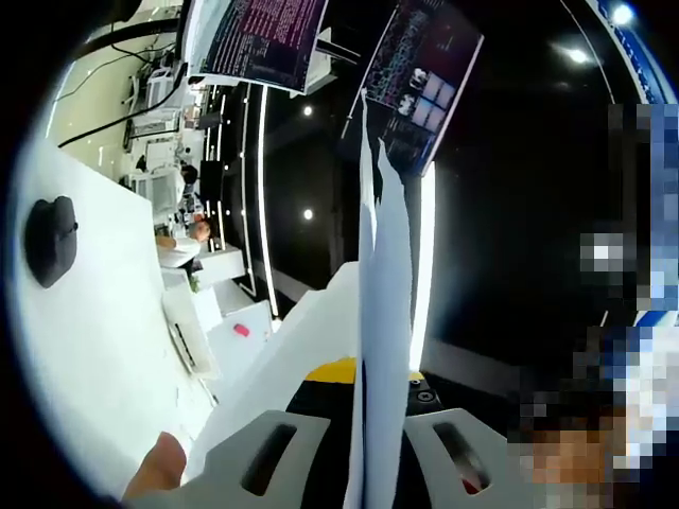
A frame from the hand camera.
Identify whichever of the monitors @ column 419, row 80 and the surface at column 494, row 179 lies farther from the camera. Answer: the surface at column 494, row 179
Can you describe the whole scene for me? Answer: A wide fisheye view, turned on its side, shows an office with white desks, screens full of text and people seated in the background. A thin, pale, torn-edged sheet stands up in the middle, between the grey gripper jaws at the bottom. The ceiling is dark with bright strip lights, and part of the right side is pixelated.
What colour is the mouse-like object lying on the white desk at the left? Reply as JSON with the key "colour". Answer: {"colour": "black"}
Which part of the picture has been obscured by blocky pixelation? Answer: The right-hand side is pixelated, mostly towards the lower corner.
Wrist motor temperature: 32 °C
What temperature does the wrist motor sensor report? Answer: 32 °C
